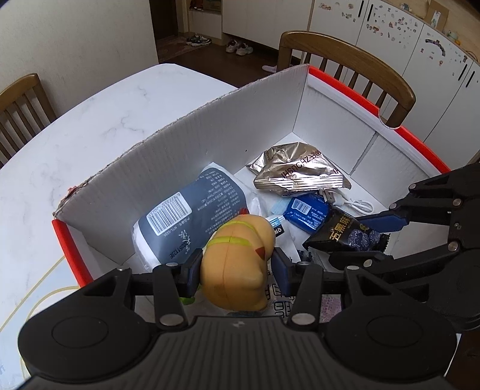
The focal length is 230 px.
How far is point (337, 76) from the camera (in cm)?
60.0
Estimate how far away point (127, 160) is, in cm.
13.6
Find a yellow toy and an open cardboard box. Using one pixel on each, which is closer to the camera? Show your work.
Yellow toy: pixel (237, 261), depth ~ 12.1 cm
Open cardboard box: pixel (192, 156), depth ~ 18.5 cm
Comparison: 12.1 < 18.5
Closer to the camera: yellow toy
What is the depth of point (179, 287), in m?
0.100
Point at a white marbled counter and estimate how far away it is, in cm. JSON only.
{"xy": [90, 129], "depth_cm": 30.6}
